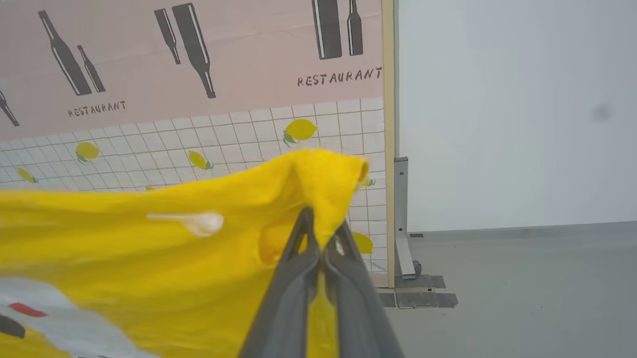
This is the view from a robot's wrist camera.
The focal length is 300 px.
Point <65, 107> is at a depth of 0.71 metres.
Point <620, 289> has a depth from the camera of 0.81 metres.
The real-world distance between point <620, 289> and point <118, 25> is approximately 1.41 metres.
Comparing point <452, 157> and point <118, 25>, the more distant object is point <452, 157>.
The image puts point <439, 308> at a depth of 0.84 metres.
The image puts point <606, 147> at a depth of 0.79 metres.
